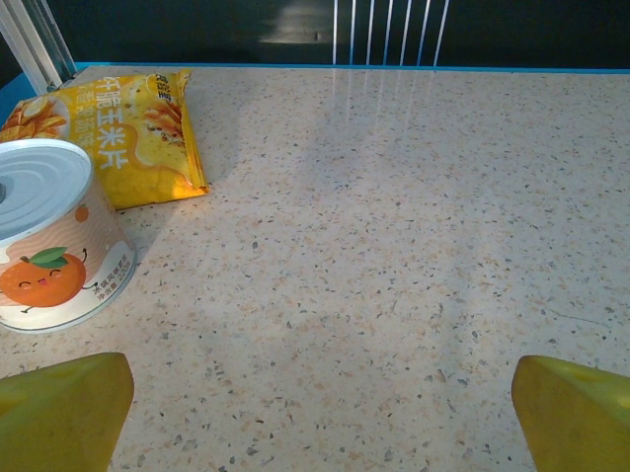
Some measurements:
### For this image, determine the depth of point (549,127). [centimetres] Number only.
31.0

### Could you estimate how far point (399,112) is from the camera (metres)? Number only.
0.329

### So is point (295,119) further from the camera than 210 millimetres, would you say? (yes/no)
Yes

